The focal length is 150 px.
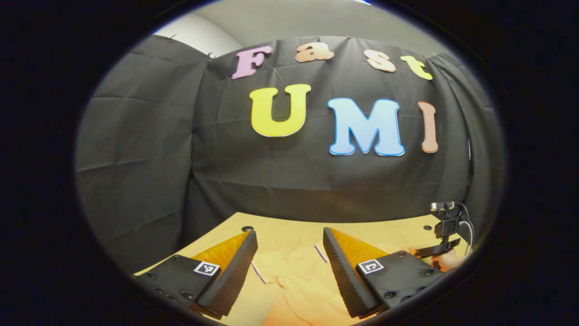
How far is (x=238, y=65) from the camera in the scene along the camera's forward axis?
48.3cm

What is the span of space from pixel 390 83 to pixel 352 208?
0.57m

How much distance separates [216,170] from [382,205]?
2.256 feet

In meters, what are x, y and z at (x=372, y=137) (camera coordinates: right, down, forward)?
(0.279, -0.111, 0.416)

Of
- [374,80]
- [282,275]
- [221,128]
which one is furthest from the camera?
[221,128]

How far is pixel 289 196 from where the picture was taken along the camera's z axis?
0.51 m

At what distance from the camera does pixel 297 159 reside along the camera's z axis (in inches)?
19.32

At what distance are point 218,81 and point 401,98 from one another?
0.80 m

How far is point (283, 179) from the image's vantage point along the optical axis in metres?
0.51

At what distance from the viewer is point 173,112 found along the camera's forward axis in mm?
447

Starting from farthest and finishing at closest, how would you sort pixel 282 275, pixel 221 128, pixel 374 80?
pixel 221 128
pixel 374 80
pixel 282 275

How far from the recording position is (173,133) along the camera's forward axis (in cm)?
47.1

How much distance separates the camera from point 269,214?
1.732ft

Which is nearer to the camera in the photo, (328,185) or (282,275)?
(282,275)

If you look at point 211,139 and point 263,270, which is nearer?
point 263,270

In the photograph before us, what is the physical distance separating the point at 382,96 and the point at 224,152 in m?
0.66

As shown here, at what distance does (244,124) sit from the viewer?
513mm

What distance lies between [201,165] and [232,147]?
20.3 cm

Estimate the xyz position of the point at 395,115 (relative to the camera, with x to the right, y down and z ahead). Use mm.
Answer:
(380, -208, 384)

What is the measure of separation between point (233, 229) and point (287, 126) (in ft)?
1.35

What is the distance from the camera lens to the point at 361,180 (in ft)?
1.48

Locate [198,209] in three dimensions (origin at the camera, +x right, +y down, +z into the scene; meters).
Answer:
(-0.470, 0.252, 0.610)
